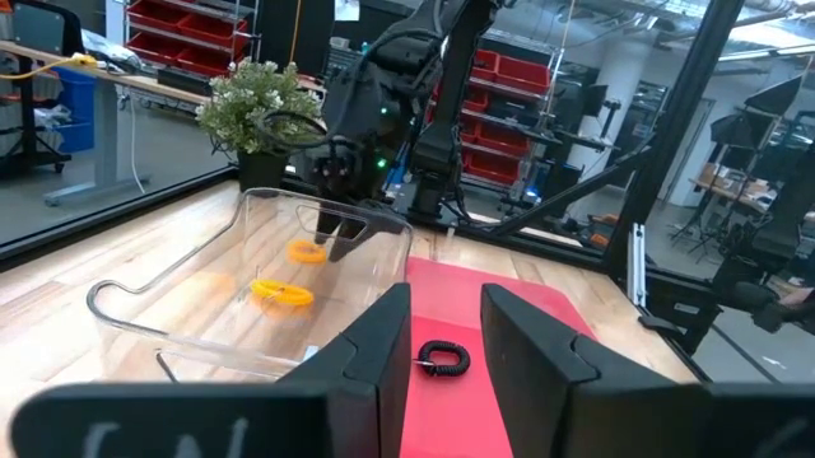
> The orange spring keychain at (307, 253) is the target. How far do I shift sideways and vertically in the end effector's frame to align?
It's 0.128 metres left and 0.125 metres down in the gripper's frame.
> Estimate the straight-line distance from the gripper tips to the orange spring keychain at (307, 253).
approx 0.375 metres
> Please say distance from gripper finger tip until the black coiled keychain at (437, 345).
I'd put it at 0.324 metres.
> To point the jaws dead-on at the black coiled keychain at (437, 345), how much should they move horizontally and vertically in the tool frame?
The in-plane displacement from the gripper axis to the black coiled keychain at (437, 345) amounts to 0.016 metres right and 0.195 metres down.
